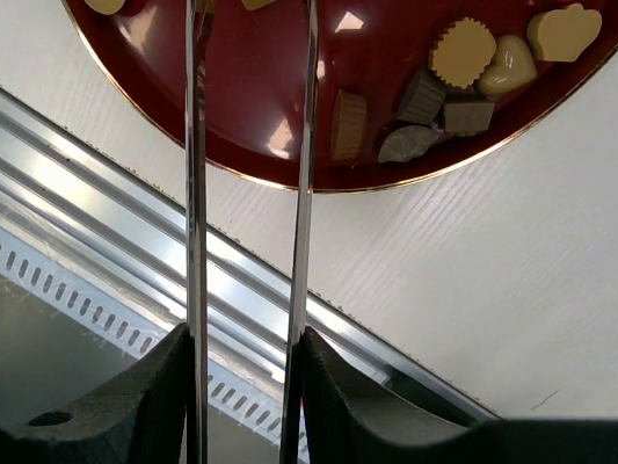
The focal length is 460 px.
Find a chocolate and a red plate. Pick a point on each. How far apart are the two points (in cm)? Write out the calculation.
Chocolate: pixel (422, 99), depth ~ 23.1 cm
Red plate: pixel (376, 41), depth ~ 23.7 cm
Difference in the image plane ~ 4.0 cm
Depth difference = 23.7 - 23.1 = 0.6 cm
Straight-line distance = sqrt(difference in the image plane**2 + depth difference**2) = sqrt(4.0**2 + 0.6**2) = 4.0 cm
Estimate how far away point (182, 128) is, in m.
0.263
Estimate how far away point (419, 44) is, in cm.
23.4
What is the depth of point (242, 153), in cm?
26.9
